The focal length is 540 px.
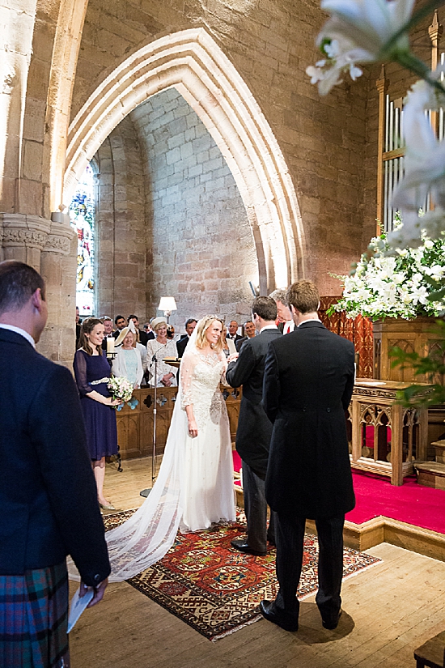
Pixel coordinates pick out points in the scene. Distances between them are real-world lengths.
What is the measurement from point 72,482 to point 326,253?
313 inches

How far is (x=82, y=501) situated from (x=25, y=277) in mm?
625

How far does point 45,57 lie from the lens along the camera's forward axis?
15.2 ft

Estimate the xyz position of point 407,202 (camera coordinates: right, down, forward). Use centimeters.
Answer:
(21, -15, 61)

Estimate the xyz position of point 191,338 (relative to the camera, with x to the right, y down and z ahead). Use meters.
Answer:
(-0.23, 0.04, 4.00)

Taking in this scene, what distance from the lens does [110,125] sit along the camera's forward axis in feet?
21.4

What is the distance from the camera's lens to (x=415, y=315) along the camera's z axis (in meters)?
4.70

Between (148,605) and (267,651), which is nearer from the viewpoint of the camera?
(267,651)

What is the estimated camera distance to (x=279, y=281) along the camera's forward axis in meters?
8.41

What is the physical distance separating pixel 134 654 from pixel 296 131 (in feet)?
25.1

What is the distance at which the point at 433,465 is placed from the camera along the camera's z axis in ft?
14.8

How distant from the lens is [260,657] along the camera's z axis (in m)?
2.35

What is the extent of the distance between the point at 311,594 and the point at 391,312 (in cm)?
263

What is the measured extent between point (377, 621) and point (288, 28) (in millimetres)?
8168

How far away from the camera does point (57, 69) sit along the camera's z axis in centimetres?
491

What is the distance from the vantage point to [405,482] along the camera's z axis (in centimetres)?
458

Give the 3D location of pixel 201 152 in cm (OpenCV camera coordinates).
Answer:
(-43, -379, 1119)

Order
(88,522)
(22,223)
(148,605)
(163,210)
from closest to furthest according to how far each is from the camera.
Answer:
(88,522), (148,605), (22,223), (163,210)

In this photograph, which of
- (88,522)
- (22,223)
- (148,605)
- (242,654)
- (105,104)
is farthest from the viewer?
(105,104)

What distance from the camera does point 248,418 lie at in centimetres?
342

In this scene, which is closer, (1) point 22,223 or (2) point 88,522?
(2) point 88,522

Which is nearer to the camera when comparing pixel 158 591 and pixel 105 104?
pixel 158 591

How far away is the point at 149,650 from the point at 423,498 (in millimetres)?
2583
